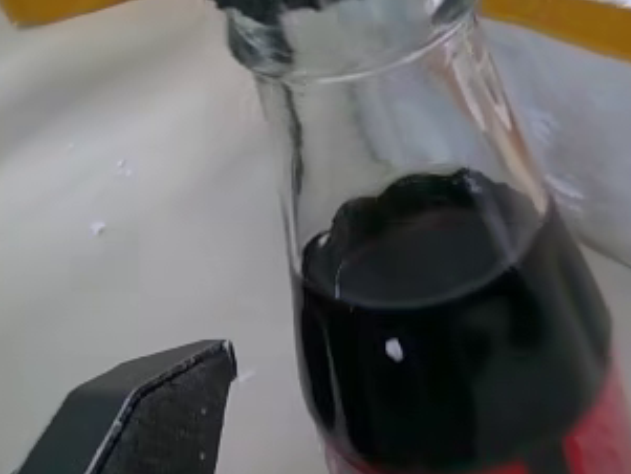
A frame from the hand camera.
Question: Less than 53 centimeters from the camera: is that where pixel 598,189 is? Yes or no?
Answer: Yes.

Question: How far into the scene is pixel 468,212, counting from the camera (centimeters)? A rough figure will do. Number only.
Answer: 11

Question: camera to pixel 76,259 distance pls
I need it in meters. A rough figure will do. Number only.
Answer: 0.37

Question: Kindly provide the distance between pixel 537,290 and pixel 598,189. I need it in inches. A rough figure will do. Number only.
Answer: 5

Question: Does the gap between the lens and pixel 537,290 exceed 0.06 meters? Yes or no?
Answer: Yes.

